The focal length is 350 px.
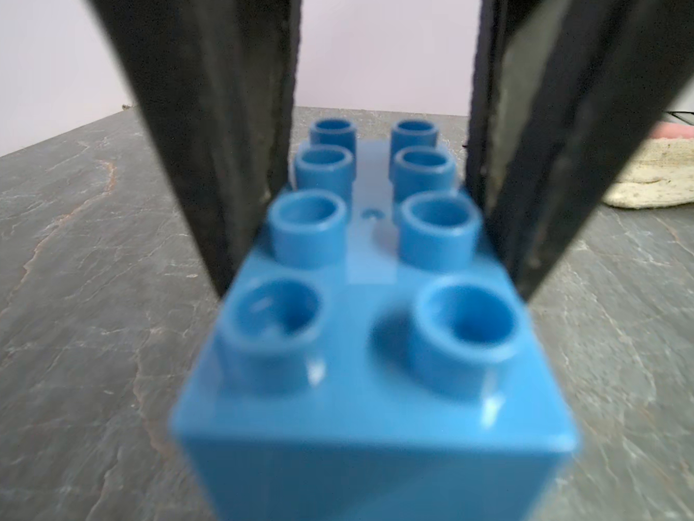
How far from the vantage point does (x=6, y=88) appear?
0.364m

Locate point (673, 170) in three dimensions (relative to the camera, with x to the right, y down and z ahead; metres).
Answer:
(0.253, -0.065, 0.265)

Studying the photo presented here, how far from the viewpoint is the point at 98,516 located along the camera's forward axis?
0.108m

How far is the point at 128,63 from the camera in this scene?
3.6cm

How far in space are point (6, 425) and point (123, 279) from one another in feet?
0.255

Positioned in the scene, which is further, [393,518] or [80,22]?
[80,22]

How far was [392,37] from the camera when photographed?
424 millimetres

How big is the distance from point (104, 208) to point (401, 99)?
353mm

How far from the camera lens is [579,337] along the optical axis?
6.17 inches

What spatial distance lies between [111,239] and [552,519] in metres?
0.255

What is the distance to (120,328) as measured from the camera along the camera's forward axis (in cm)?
16.5

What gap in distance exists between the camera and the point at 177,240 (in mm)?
218

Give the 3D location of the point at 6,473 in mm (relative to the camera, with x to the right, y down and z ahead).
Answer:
(-113, 66, 118)

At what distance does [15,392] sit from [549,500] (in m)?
0.199

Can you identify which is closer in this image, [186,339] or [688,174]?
[186,339]

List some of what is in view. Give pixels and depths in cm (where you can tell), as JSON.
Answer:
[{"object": "cream knitted glove", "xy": [691, 172], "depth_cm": 26.0}, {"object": "oblong blue studded plastic brick", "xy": [368, 439]}]

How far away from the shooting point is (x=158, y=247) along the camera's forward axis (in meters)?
0.214
